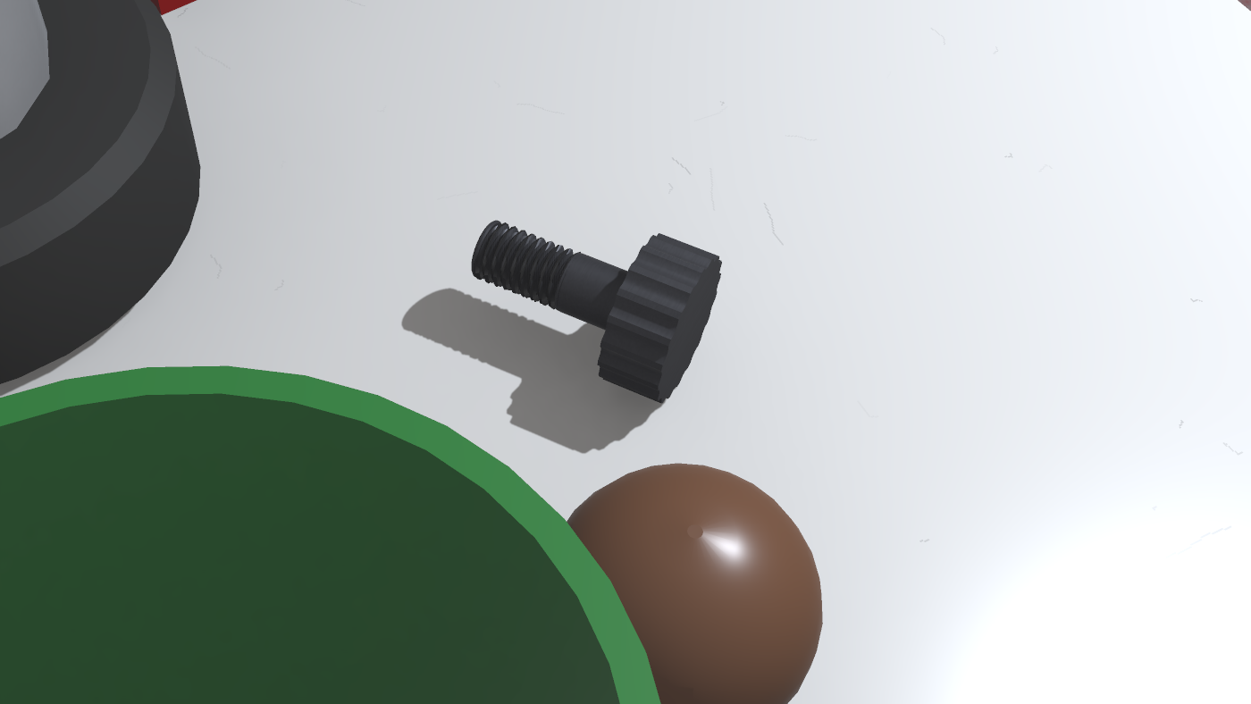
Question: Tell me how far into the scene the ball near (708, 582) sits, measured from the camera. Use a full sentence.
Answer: Along the camera's viewing axis, the ball near (708, 582) is 19.2 cm out.

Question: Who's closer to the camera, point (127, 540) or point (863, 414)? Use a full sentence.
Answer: Point (127, 540) and point (863, 414) differ in depth, and the closer of them is point (127, 540).

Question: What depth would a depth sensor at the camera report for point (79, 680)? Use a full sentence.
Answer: Along the camera's viewing axis, point (79, 680) is 14.2 cm out.

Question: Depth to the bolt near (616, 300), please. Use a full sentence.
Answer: The bolt near (616, 300) has a depth from the camera of 24.5 cm.

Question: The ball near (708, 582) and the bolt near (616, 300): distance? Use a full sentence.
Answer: Measured in 3D, the distance from the ball near (708, 582) to the bolt near (616, 300) is 6.7 cm.

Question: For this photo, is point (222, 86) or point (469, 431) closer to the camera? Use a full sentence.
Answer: Comparing point (222, 86) with point (469, 431), the nearer to the camera is point (469, 431).

